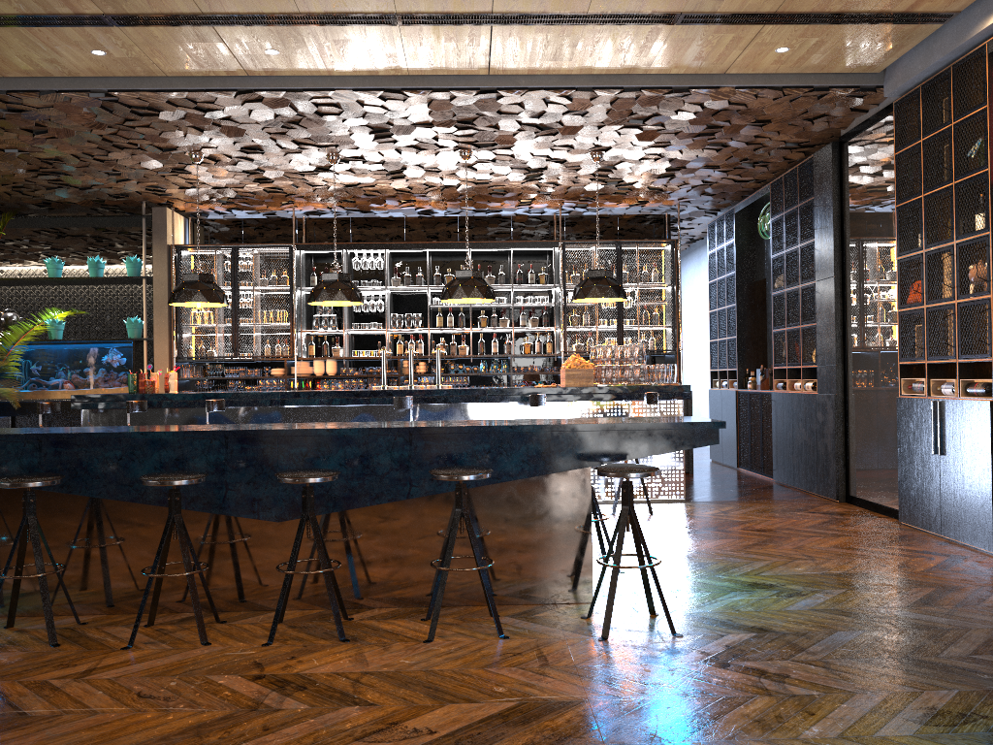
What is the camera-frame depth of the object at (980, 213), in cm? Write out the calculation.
Edge pixels: (979, 193), (980, 230)
Actual size parallel to the image plane ≈ 26.9 cm
Apparent size = √((980 − 979)² + (230 − 193)²) = 37 px
Focal length ≈ 860 px
Distance from the camera = focal length × actual size / apparent size = 860 × 26.9 / 37 = 625.2 cm
